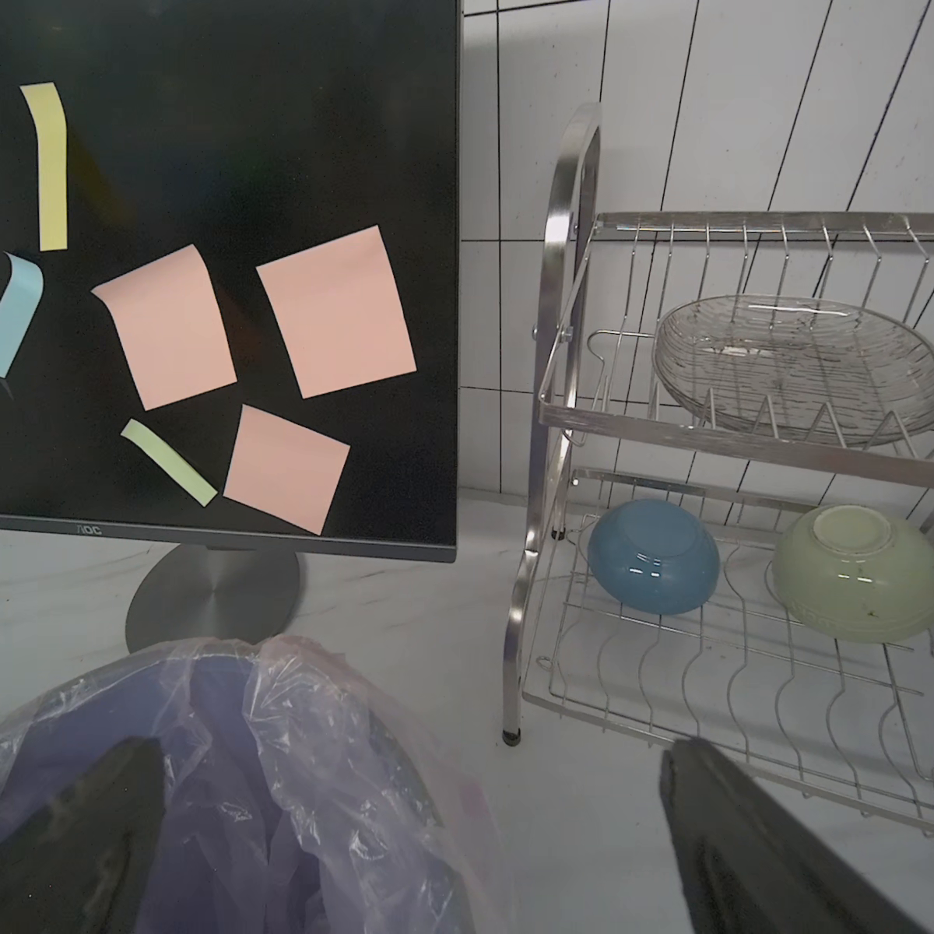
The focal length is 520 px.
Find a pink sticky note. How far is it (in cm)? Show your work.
Location: (335, 296)
Endpoints: (282, 335), (398, 297)
Size in the image = sqrt((398 - 282)^2 + (335 - 297)^2) = 122 px
Actual size: about 7.7 cm
Depth = focal length * actual size / size in the image = 520 * 7.7 / 122 = 32.8 cm
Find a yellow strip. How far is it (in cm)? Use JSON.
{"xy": [137, 433], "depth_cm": 37.9}
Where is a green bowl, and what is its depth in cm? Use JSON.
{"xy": [858, 572], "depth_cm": 41.0}
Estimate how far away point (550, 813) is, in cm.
42.0
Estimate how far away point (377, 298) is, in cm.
30.5
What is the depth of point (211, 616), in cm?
58.5
